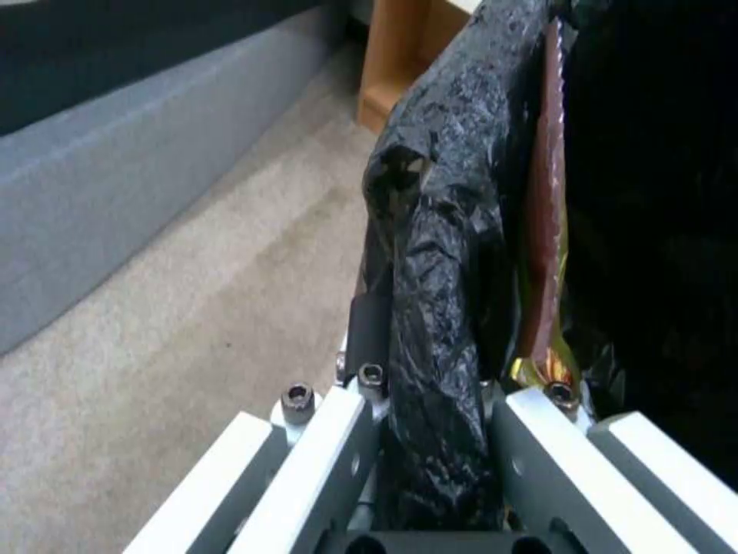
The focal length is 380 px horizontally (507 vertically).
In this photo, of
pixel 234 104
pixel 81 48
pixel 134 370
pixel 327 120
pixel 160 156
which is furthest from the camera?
pixel 327 120

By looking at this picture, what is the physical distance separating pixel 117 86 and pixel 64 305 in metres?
0.233

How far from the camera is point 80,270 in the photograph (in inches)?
20.08

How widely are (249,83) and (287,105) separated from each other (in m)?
0.186

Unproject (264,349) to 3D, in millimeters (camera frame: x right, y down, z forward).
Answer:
(-160, 79, 560)

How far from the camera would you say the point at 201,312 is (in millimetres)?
568

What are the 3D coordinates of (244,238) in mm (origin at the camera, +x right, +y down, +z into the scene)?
(-226, -55, 664)

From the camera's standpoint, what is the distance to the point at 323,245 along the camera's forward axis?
69.9 centimetres

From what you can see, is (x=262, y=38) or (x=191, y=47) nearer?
(x=191, y=47)

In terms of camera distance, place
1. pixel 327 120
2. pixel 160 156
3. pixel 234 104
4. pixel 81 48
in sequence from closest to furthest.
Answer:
pixel 81 48 → pixel 160 156 → pixel 234 104 → pixel 327 120

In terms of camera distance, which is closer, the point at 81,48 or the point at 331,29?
the point at 81,48

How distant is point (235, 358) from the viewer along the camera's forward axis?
542 mm

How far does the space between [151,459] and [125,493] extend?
0.035 metres

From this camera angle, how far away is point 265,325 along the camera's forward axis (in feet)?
1.912

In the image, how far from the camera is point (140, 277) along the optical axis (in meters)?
0.574

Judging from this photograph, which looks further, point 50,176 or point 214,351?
point 214,351

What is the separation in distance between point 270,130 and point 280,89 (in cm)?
7.0

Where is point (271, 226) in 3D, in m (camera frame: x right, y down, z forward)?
(-0.184, -0.073, 0.692)

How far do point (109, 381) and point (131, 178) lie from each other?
0.212m

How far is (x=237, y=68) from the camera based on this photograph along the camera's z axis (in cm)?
64.8

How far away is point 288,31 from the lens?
77.4 cm

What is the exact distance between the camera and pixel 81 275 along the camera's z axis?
0.513 metres

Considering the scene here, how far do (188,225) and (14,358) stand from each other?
26.7 cm
